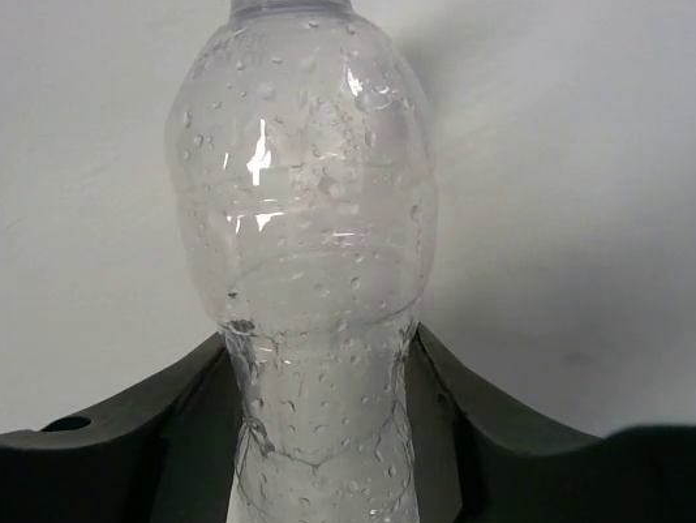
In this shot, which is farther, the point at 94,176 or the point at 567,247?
the point at 94,176

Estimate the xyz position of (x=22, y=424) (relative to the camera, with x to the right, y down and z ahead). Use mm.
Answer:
(-169, 85, 261)

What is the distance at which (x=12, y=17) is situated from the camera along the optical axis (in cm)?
22.6

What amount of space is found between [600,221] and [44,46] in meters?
0.24

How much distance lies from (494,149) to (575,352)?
0.268 feet

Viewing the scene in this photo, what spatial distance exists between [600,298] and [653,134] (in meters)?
0.06

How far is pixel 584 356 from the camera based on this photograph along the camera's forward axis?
189mm

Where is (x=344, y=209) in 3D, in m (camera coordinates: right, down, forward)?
(-0.001, -0.012, 0.119)

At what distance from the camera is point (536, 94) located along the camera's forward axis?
0.18 m

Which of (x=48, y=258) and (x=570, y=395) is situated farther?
(x=48, y=258)

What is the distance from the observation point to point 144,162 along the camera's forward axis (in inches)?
8.71

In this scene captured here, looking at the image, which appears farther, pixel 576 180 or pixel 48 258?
pixel 48 258

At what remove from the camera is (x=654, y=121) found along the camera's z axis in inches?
6.79

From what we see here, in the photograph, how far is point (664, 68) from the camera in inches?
6.68

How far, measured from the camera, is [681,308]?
0.18 m

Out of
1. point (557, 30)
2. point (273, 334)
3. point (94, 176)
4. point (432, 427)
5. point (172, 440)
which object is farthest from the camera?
point (94, 176)

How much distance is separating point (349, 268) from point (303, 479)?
0.188 ft

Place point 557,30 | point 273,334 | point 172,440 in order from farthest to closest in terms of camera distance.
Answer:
point 557,30, point 273,334, point 172,440

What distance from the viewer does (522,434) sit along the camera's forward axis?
0.07 meters

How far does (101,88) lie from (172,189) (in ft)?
0.18

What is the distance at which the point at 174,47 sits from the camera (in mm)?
210

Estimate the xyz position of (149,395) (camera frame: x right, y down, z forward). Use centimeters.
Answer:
(-3.5, 2.3, 8.8)
